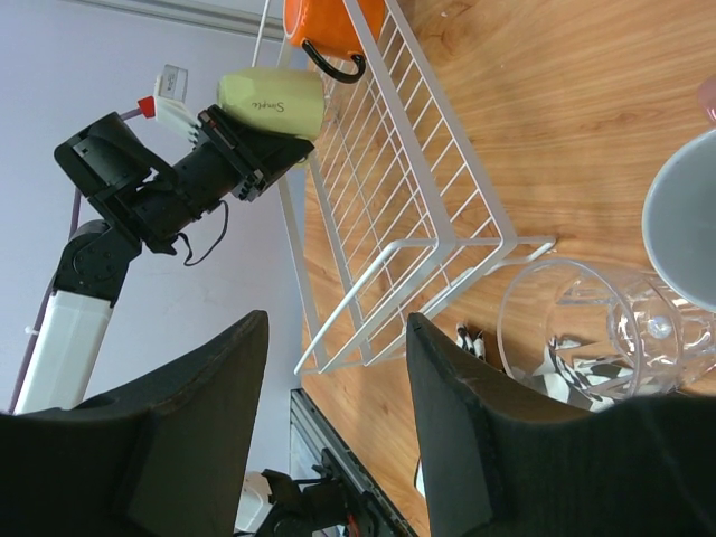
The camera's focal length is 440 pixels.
hand lateral shift for the orange mug seen at (317, 25): 1.2 inches left
the rack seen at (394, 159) distance (gripper tips): 15.6 inches
the orange mug seen at (317, 25) depth along approach from the jaw tips: 15.1 inches
